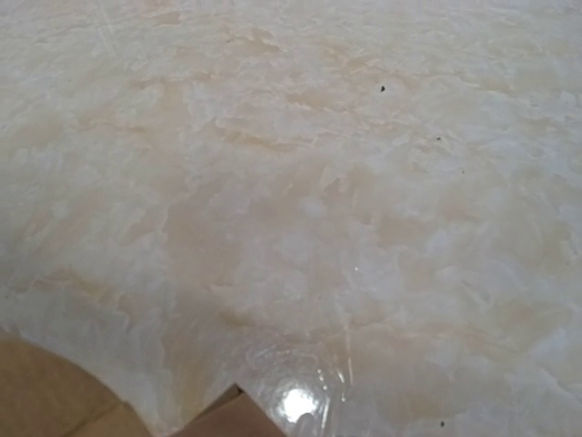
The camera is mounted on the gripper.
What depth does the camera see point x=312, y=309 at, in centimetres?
24.1 cm.
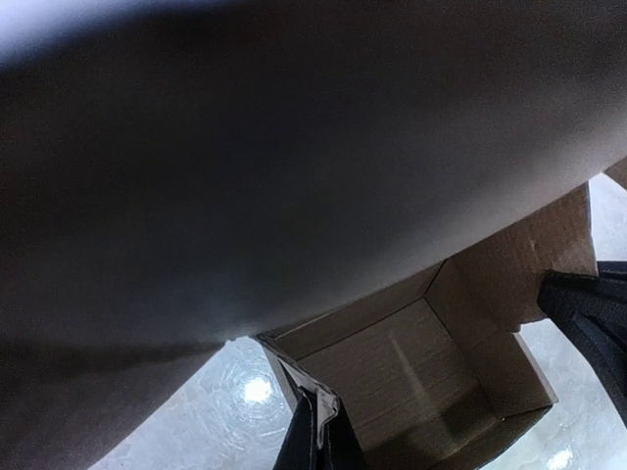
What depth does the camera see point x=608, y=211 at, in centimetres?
25.5 cm.
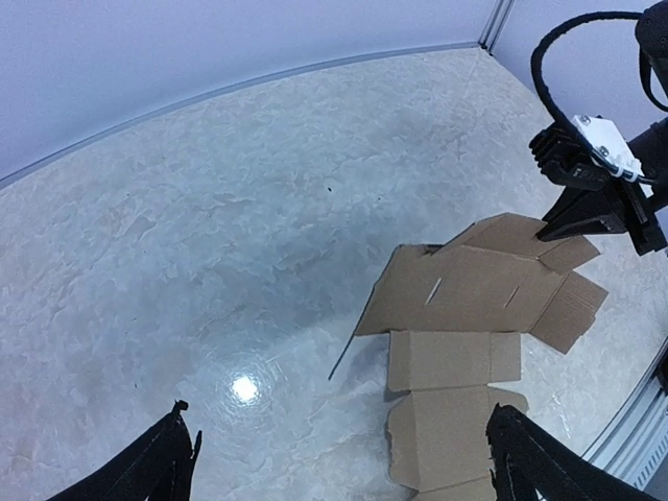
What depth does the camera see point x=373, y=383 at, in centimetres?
35.6 cm.
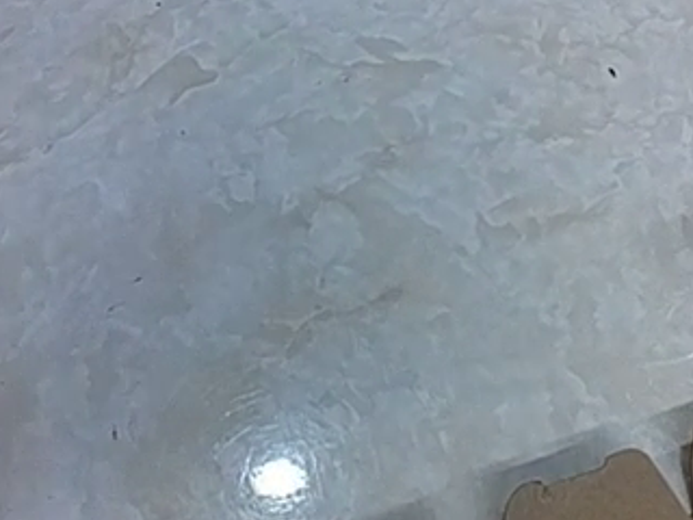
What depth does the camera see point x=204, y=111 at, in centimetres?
39.2 cm.
